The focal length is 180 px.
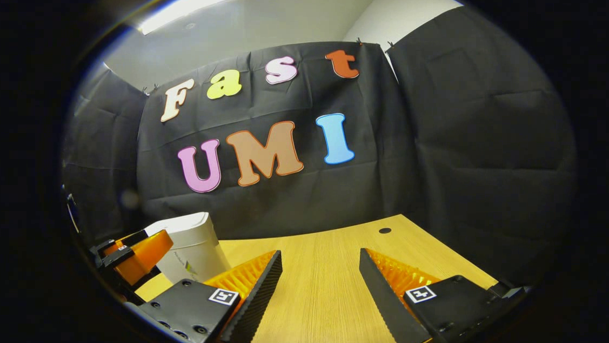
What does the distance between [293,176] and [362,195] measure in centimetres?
35.6

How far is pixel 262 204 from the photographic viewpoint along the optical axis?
0.857 metres

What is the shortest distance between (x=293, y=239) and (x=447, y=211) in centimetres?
81.3

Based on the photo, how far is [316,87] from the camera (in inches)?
34.41

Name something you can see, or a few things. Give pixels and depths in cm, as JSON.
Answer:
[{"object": "wooden desk", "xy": [320, 302], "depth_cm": 30.6}]

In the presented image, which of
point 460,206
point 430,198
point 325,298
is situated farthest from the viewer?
point 430,198

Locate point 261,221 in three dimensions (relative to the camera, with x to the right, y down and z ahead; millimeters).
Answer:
(-220, 281, 855)

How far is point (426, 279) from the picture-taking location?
7.1 cm

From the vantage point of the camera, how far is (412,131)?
34.41 inches

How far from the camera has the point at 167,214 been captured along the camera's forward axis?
0.850 metres

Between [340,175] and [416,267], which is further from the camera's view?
[340,175]

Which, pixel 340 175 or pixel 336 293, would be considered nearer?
pixel 336 293

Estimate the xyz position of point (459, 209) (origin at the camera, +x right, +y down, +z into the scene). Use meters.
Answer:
(0.766, 0.189, 0.615)

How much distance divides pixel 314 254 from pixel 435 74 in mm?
1130

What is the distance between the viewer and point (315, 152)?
860 millimetres

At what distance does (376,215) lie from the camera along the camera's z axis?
83.0 centimetres

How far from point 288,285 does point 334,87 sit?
1.029m

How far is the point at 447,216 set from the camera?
0.695m
